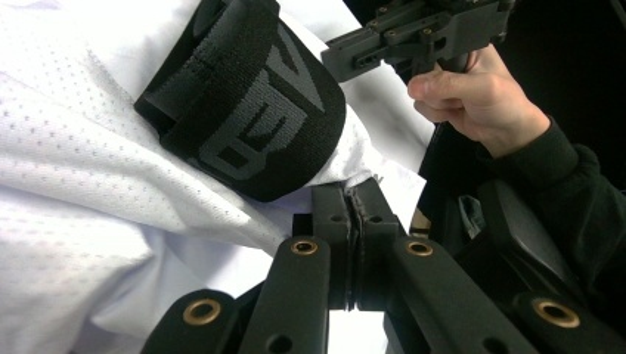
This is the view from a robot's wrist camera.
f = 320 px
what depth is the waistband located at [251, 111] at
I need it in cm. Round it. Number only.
8

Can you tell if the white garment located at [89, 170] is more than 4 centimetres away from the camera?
Yes.

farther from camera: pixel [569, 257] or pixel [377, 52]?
pixel [569, 257]

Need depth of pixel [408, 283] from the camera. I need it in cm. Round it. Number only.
6

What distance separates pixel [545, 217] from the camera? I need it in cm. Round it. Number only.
31

